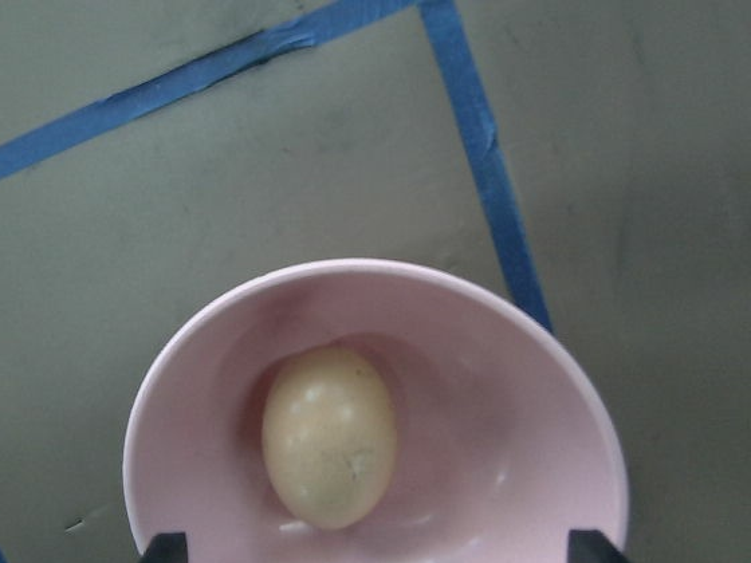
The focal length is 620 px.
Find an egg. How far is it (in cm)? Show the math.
Pixel: (329, 422)
Edges: (329, 347), (329, 528)
Span in pixels = 528 - 347 = 181 px
Physical span ≈ 5.6 cm
Distance = focal length · physical span / span in pixels = 620 · 5.6 / 181 = 19.2 cm
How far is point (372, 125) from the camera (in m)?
0.195
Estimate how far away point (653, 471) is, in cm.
20.7
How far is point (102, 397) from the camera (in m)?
0.236
